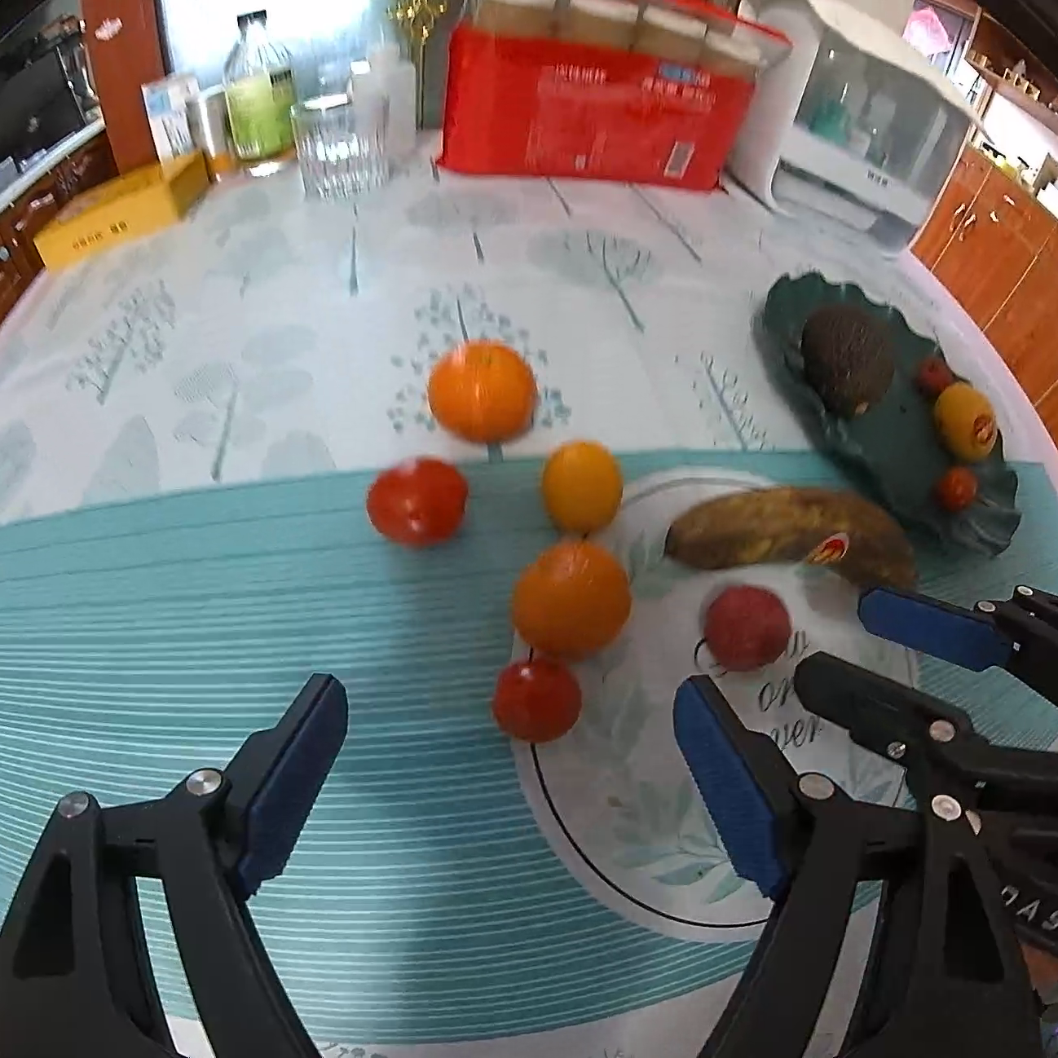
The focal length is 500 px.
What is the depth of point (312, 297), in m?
0.259
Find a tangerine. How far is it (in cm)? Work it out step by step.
Position in the image: (482, 390)
Endpoints: (428, 382), (536, 400)
Apparent span = √((536 - 428)² + (400 - 382)²) = 109 px
Real span ≈ 4.5 cm
Depth = focal length × real span / apparent span = 500 × 4.5 / 109 = 20.6 cm
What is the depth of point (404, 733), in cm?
16.1
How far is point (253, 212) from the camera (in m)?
0.318
